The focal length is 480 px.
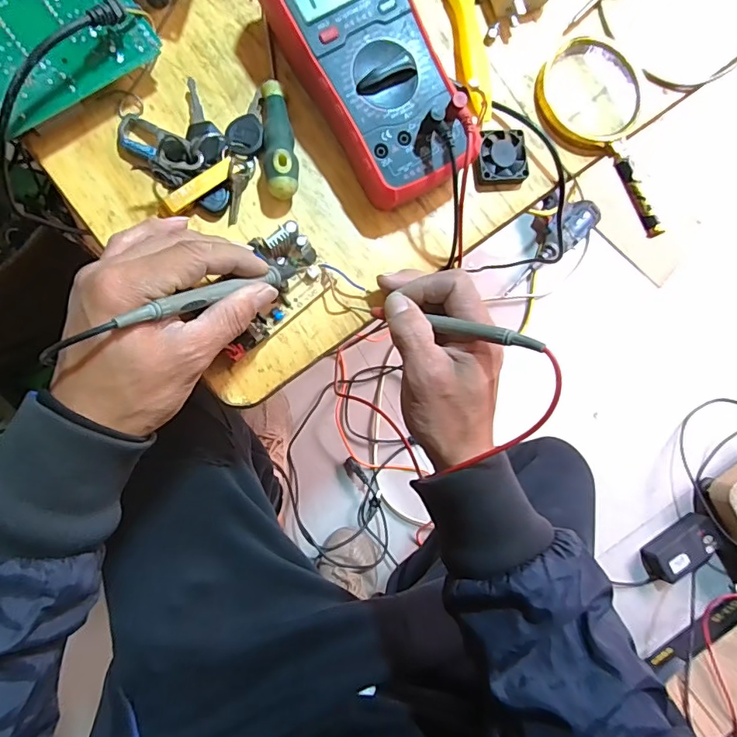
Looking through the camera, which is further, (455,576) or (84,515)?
(455,576)

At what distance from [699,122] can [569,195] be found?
1.124 feet

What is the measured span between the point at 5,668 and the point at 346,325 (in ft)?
0.896

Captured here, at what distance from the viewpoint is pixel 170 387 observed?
0.260 m

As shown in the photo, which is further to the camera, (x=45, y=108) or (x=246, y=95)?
(x=246, y=95)

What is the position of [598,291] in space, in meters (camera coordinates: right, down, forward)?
(0.480, -0.161, 1.004)

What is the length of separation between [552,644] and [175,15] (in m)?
0.506

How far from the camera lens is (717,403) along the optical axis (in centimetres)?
100.7

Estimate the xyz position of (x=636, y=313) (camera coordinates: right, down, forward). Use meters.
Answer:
(0.572, -0.118, 1.026)

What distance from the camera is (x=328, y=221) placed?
14.31 inches

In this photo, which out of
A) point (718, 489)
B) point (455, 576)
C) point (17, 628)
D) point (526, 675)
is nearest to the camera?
point (17, 628)

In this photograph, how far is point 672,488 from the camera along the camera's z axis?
99.4 cm

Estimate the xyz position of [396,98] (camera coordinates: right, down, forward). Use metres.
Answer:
(0.019, -0.186, 0.330)

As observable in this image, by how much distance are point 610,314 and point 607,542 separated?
0.467 m

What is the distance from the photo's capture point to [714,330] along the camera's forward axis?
1036mm

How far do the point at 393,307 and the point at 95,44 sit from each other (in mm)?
260

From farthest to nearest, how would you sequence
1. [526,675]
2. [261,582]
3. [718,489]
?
1. [718,489]
2. [261,582]
3. [526,675]

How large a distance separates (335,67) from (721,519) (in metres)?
1.067

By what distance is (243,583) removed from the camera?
40.8cm

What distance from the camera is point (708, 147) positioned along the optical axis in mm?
1027

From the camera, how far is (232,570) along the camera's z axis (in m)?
0.401

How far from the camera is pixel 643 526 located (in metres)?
0.988

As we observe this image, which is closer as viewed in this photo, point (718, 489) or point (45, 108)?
point (45, 108)
